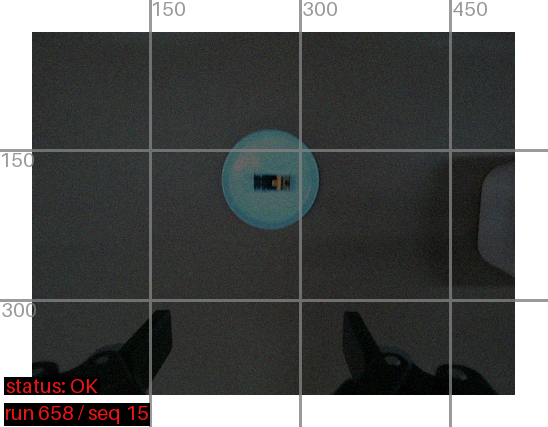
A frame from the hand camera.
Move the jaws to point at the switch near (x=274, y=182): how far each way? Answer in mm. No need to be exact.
Right by 7 mm, then up by 91 mm.

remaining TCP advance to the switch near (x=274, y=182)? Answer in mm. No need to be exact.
386 mm.

